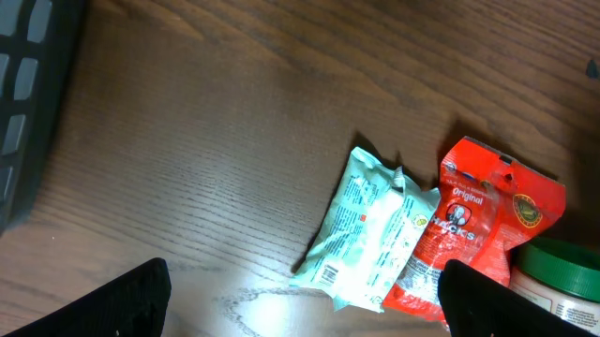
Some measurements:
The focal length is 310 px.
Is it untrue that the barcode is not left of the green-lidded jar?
yes
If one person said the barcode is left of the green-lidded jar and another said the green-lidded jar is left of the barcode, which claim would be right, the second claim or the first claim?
the first claim
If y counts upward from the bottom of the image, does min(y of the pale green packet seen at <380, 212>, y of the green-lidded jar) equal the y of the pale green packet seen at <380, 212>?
no
